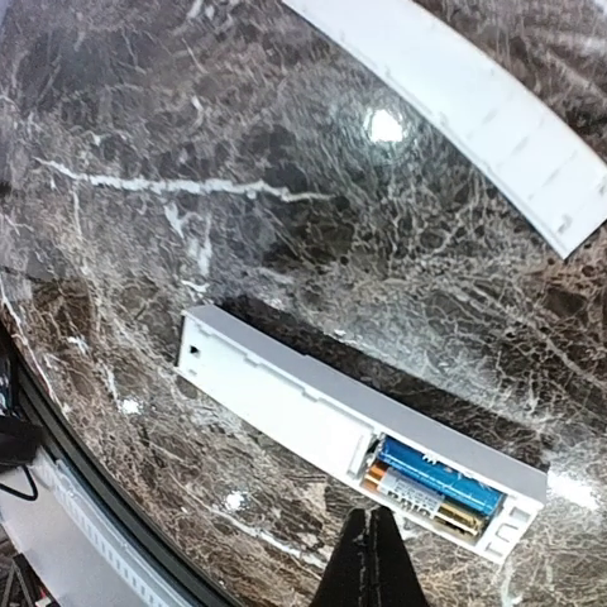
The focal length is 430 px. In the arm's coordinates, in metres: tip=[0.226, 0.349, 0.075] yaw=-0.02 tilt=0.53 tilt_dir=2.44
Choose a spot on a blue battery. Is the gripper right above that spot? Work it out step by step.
Blue battery: pixel (434, 474)
Spot straight below the gripper: (422, 456)
Error right in the picture ≈ 0.004 m
Error up in the picture ≈ -0.006 m
Picture right, in the arm's axes = (cos(yaw), sin(yaw)) = (cos(-0.02), sin(-0.02)) = (1.000, -0.020)
Picture up, in the arm's axes = (-sin(yaw), cos(yaw)) = (0.020, 1.000)
Move = error right * picture right + error up * picture up = 0.004 * (1.000, -0.020) + (-0.006) * (0.020, 1.000) = (0.004, -0.006) m
New position = tip + move = (0.226, 0.349) + (0.004, -0.006) = (0.230, 0.343) m
Length of the move = sqrt(0.004^2 + (-0.006)^2) = 0.007 m
Lined up (within 0.02 m)? 0.007 < 0.02, so yes
